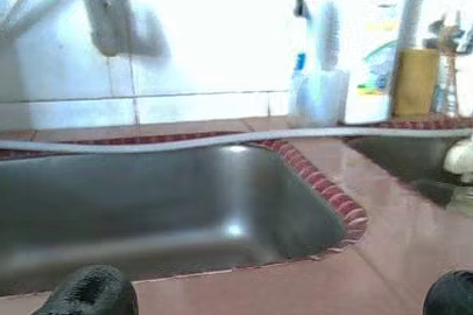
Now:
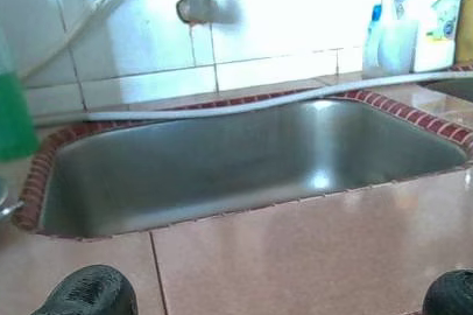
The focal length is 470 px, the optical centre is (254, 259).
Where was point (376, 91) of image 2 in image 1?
[294, 143]
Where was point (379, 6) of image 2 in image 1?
[302, 54]
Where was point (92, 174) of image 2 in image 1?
out of view
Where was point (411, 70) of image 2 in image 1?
[340, 122]
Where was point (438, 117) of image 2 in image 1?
[337, 183]
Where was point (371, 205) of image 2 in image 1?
[189, 299]
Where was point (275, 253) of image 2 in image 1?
out of view
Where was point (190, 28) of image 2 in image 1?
[108, 57]
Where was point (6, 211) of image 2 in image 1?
out of view
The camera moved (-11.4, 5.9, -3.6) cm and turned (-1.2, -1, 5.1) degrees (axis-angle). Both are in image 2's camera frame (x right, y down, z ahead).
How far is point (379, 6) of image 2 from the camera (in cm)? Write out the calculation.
Match in image 1: (302, 54)
Lens distortion: small
With the camera's turn undone = (302, 54) rotated by (1.2, 1, -5.1) degrees = (292, 38)
Shift in x = 292 - 379 = -87 px
Pixels from centre = 292 - 254 = 38 px
Depth = (focal length * move right - pixels from centre * move ahead) / shift = (470 * (-11.4) - 38 * (-3.6)) / (-87) = (-5358 - (-136.8)) / (-87) = -5221.2 / (-87) = 60.0 cm
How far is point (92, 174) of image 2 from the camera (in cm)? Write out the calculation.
Match in image 1: out of view, so can't triangulate
Depth ~ 57.3 cm
